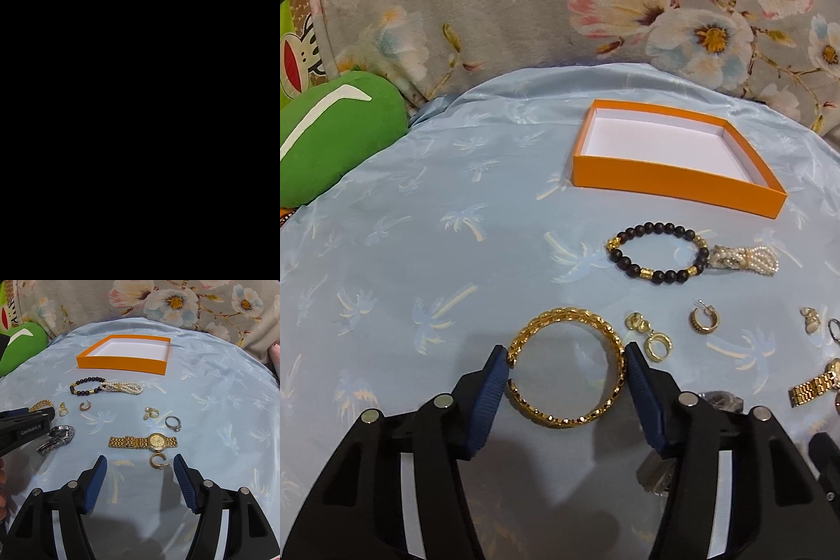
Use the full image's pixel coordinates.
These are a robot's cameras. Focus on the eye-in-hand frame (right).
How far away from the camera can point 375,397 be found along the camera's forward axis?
0.114m

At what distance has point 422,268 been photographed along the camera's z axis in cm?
17.4

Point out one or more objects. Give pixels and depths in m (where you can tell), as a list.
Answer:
- black bead bracelet (656,228)
- empty orange box (672,190): 0.206 m
- gold cuff bangle (565,420)
- green cushion (324,138)
- pearl bracelet (745,258)

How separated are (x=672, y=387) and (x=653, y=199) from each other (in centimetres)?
17.2

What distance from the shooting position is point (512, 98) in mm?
374

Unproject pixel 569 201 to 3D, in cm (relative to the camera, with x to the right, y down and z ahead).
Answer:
(0.7, -6.5, 21.2)

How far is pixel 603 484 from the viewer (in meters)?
0.088

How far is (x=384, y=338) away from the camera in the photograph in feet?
0.453

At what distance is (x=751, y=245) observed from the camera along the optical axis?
173 millimetres

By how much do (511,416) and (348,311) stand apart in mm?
146

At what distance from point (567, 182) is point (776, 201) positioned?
0.205 metres

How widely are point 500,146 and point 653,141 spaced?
0.192m

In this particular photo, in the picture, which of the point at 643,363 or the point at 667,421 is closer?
the point at 667,421

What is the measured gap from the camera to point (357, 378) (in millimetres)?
120

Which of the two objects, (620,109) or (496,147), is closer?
(496,147)

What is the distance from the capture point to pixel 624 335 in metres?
0.134

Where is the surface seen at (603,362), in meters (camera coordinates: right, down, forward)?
(0.021, 0.041, 0.126)

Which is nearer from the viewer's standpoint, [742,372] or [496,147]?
[742,372]
